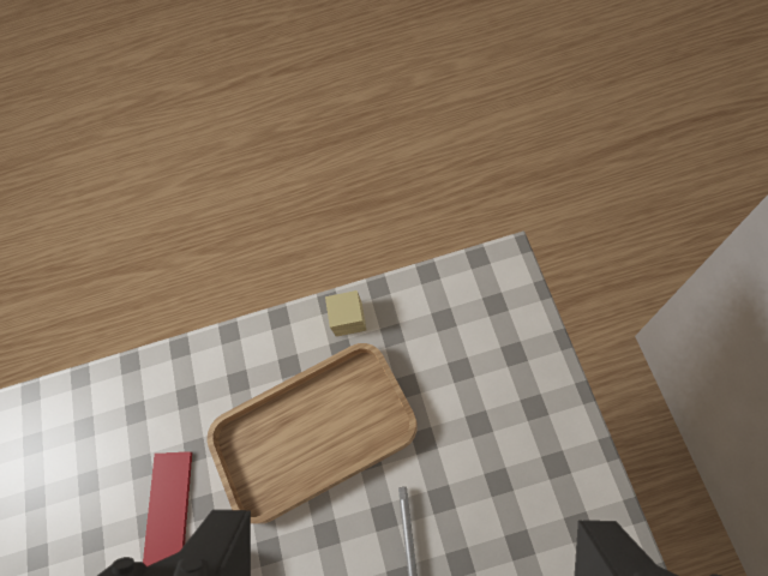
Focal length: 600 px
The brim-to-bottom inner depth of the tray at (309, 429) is 1.4cm.
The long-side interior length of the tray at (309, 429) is 16.1cm.
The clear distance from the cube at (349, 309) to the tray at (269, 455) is 1.7cm.
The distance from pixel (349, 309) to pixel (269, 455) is 14.6cm.
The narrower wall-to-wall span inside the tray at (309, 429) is 8.9cm.
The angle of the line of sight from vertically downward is 23 degrees.
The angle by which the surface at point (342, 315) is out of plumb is 90 degrees.
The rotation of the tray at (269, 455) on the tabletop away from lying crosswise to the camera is 27 degrees.
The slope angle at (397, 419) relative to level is 0 degrees.
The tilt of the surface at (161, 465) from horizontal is 0 degrees.
